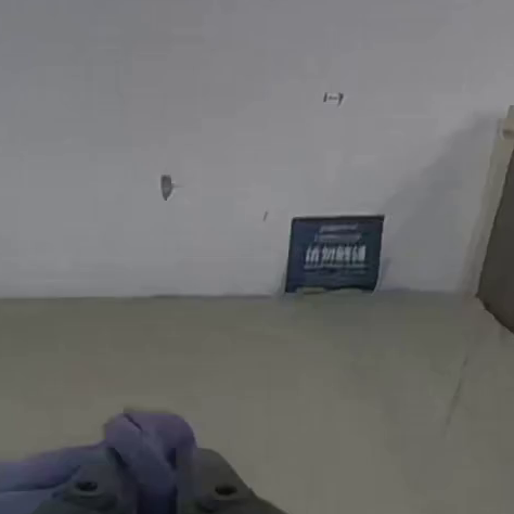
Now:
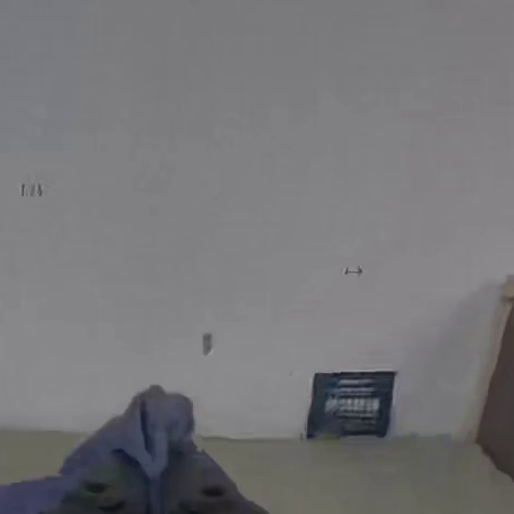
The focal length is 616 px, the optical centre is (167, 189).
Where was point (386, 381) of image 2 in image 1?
[373, 227]
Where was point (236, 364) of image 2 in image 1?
[202, 212]
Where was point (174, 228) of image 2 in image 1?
[118, 51]
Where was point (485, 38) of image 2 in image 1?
out of view
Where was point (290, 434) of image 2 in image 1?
[266, 289]
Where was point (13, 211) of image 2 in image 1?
out of view
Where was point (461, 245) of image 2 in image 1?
[456, 70]
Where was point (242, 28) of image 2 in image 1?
out of view
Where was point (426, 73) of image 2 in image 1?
out of view
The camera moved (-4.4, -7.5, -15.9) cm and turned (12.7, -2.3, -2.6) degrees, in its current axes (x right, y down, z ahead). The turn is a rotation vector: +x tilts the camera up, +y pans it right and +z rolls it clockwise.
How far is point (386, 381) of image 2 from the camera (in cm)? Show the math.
In image 1: (373, 227)
Lens distortion: too large to triangulate
Depth ≈ 117.0 cm
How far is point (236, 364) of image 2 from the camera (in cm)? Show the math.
In image 1: (202, 212)
Lens distortion: too large to triangulate
Depth ≈ 116.0 cm
